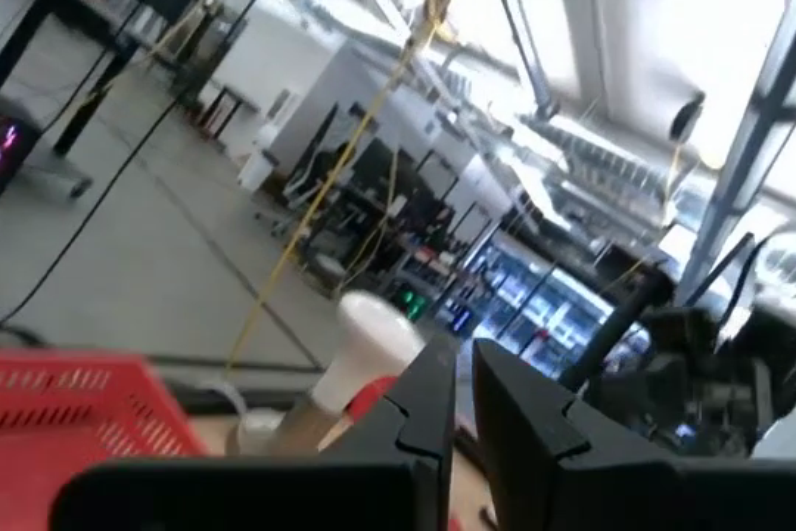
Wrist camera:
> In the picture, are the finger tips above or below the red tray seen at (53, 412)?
Above.
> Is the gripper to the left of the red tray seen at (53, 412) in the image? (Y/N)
N.
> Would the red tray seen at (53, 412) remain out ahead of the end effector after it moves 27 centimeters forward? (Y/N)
N.
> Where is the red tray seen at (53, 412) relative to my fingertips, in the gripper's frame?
24.2 centimeters to the left / 13.2 centimeters down / 15.5 centimeters forward.
